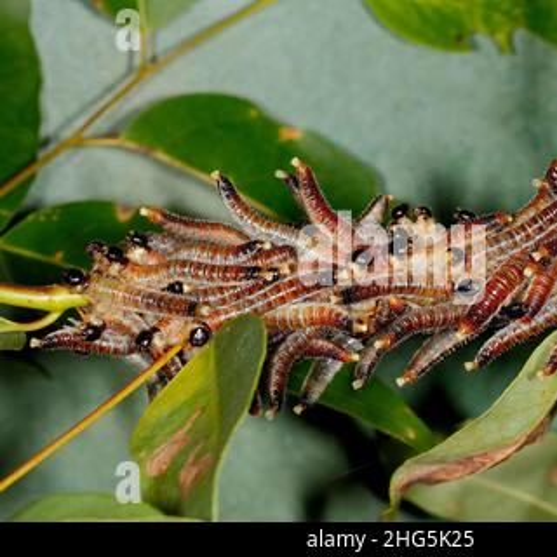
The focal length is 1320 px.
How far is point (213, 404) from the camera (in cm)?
22.6
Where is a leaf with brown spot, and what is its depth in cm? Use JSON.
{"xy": [199, 422], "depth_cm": 22.7}
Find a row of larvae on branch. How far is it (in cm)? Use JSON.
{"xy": [387, 300], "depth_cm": 23.9}
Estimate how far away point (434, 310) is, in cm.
23.8
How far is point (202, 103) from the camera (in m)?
0.330
